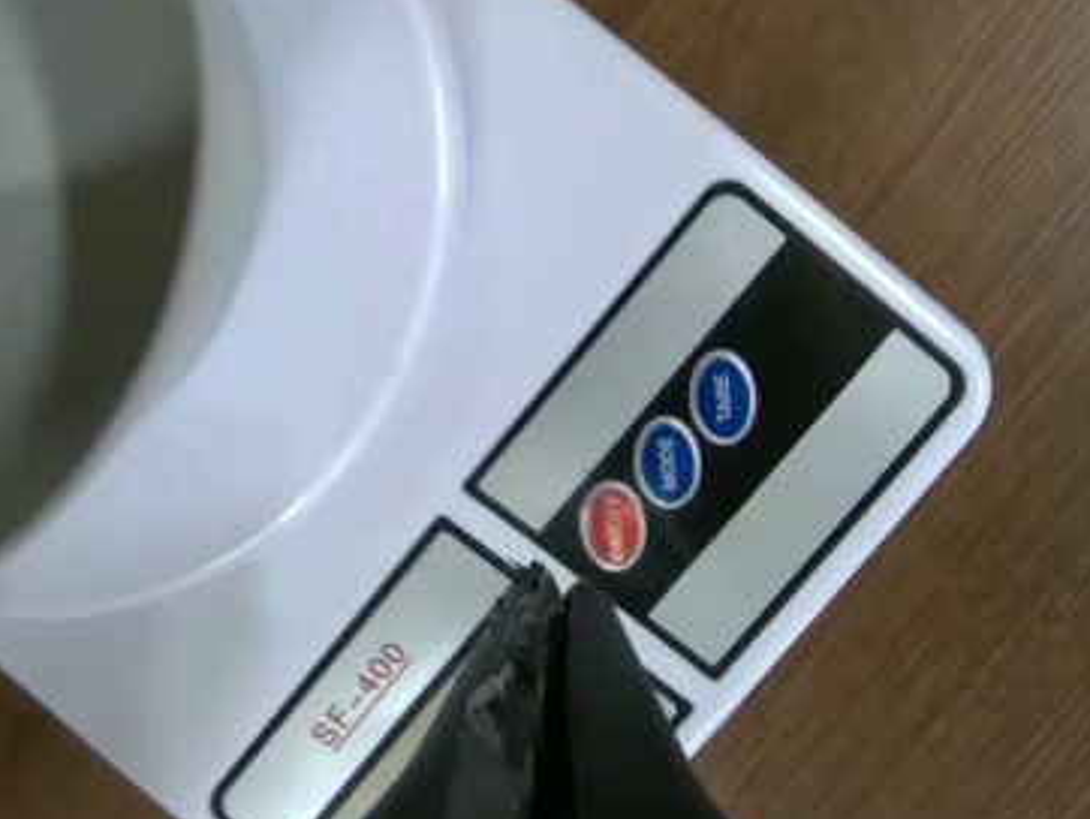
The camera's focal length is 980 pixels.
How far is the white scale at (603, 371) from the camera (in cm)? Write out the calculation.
Actual size ≈ 15.0 cm
Opposite edges: (46, 700), (593, 23)
Size in the image = √((593 − 46)² + (700 − 23)²) = 870 px
Depth = focal length × actual size ÷ size in the image = 980 × 15.0 ÷ 870 = 16.9 cm
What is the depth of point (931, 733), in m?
0.182
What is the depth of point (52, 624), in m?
0.168
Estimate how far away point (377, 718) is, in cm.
16.9
